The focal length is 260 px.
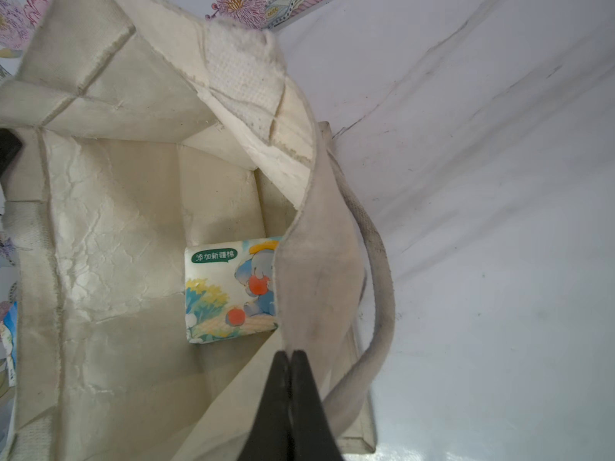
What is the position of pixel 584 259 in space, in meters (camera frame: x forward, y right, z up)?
(0.247, 0.243, -0.024)

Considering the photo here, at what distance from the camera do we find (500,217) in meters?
0.275

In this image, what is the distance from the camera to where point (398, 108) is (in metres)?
0.332

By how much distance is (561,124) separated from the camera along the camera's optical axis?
269mm

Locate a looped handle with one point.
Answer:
(376,279)

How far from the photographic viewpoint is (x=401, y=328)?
29.2 cm

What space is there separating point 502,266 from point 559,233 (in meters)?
0.053

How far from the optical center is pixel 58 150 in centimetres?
19.2

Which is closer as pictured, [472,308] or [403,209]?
[472,308]

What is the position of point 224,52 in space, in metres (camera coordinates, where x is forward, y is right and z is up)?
(0.109, -0.037, 0.074)

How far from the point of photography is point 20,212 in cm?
18.4

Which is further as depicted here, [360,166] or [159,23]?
[360,166]

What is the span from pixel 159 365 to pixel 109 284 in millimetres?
93

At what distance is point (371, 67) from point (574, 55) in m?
0.204

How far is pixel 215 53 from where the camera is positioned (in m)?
0.111

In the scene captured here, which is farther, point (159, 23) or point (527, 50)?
point (527, 50)

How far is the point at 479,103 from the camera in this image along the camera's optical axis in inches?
11.78

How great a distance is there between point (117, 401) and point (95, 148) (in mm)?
213
